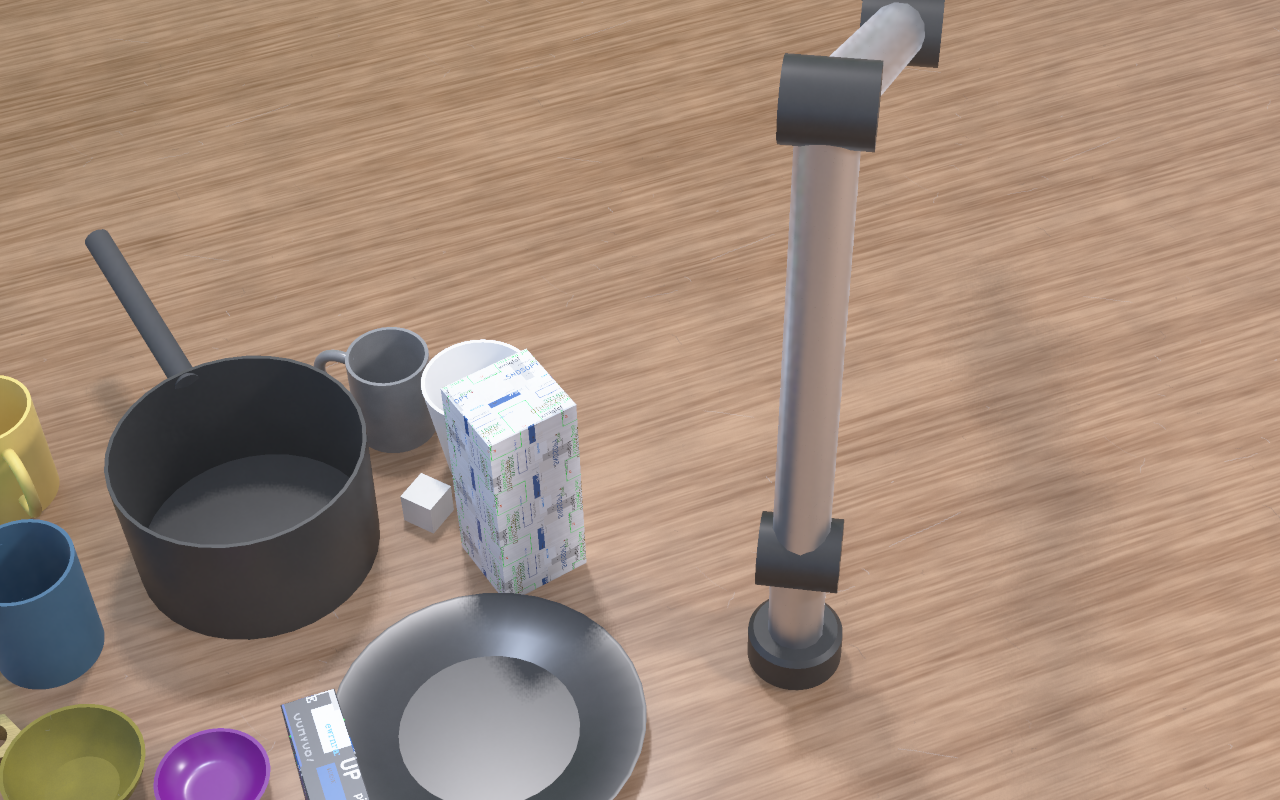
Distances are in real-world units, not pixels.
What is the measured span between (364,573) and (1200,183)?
0.89 meters

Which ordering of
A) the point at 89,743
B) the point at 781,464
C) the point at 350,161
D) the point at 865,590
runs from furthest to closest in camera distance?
the point at 350,161 → the point at 865,590 → the point at 89,743 → the point at 781,464

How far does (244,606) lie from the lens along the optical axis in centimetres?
149.3

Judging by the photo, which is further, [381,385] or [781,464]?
[381,385]

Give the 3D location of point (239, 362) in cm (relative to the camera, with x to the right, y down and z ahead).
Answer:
(-32.1, -3.0, 157.8)

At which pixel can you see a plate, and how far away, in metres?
[494, 704], 1.472 metres

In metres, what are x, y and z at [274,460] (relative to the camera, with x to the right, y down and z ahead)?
(-0.306, 0.051, 1.649)

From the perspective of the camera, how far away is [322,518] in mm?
1465

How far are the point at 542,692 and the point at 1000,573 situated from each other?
0.38 m

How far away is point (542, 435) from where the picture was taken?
1438 mm

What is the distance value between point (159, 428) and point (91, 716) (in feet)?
0.82

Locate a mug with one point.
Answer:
[23, 456]

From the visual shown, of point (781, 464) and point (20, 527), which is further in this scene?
point (20, 527)

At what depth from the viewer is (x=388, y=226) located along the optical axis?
1859mm

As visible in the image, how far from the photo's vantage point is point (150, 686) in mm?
1495

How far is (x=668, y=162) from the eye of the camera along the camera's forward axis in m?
1.92

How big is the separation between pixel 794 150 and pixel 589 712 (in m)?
0.49

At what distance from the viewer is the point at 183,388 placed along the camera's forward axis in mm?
1574

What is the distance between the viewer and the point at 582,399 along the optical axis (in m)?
1.70
